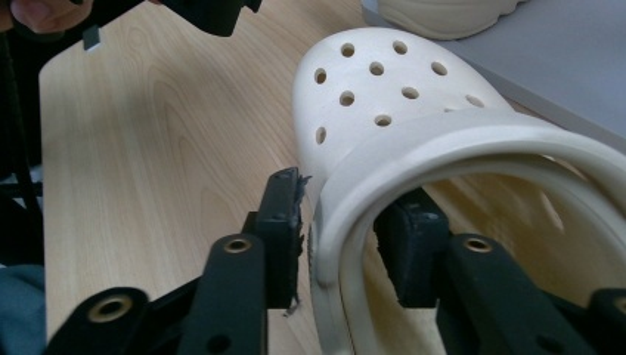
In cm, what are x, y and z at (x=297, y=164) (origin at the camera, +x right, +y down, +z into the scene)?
(-1.0, -0.8, 20.9)

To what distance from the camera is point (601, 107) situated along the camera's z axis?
6.32 inches

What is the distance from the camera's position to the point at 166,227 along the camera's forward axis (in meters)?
0.214

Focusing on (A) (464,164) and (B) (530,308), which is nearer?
(B) (530,308)

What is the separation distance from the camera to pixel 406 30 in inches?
8.53

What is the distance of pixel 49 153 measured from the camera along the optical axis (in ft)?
0.967

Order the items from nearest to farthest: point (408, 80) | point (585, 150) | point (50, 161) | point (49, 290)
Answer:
point (585, 150) < point (408, 80) < point (49, 290) < point (50, 161)

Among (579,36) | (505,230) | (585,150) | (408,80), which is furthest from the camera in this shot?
(579,36)

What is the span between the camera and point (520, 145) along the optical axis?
0.228 feet

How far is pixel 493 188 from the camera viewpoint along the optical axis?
0.467ft

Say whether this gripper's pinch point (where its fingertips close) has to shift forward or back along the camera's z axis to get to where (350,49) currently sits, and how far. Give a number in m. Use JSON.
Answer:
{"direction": "forward", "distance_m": 0.041}

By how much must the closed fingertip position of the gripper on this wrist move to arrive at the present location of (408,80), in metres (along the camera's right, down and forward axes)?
(0.027, -0.043, 0.008)

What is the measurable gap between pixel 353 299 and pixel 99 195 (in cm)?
24.0

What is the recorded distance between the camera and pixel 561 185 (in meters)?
0.081

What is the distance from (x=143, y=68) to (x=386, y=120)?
0.301 metres

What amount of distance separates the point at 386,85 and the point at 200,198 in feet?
0.492

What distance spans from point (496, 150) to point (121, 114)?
313mm

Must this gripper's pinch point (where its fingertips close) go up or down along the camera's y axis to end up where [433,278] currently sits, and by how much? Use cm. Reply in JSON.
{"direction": "down", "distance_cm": 1.7}

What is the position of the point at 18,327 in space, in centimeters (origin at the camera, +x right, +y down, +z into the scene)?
(-19.3, 9.9, 21.1)

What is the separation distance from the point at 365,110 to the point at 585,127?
13.0cm

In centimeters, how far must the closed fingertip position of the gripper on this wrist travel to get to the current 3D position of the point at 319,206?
2.8

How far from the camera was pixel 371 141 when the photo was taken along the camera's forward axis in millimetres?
87

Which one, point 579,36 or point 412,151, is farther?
point 579,36

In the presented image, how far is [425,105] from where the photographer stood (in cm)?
10.7

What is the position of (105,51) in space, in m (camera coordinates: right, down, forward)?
(-0.237, -0.144, 0.364)

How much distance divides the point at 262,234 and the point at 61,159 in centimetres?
30.1

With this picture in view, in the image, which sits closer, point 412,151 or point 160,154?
point 412,151
